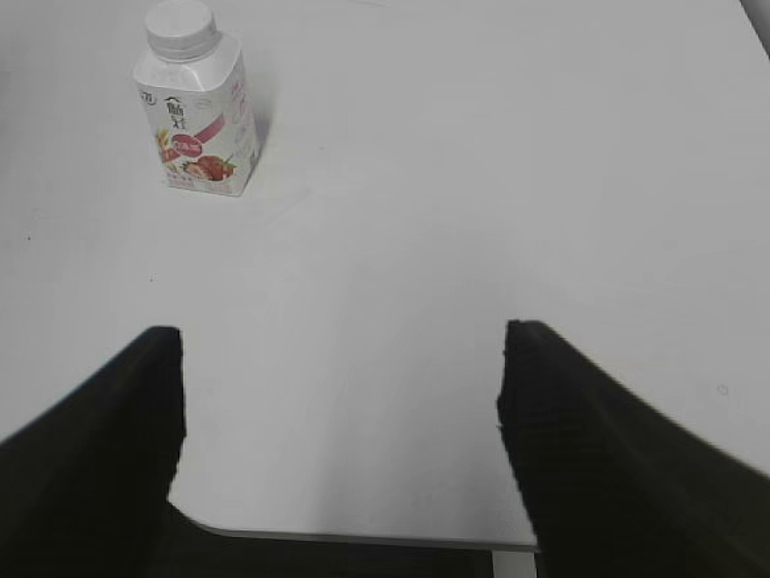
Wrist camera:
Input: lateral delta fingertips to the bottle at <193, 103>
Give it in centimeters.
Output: 8.3 centimeters left
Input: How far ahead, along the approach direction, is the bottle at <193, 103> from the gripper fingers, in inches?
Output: 10.9 inches
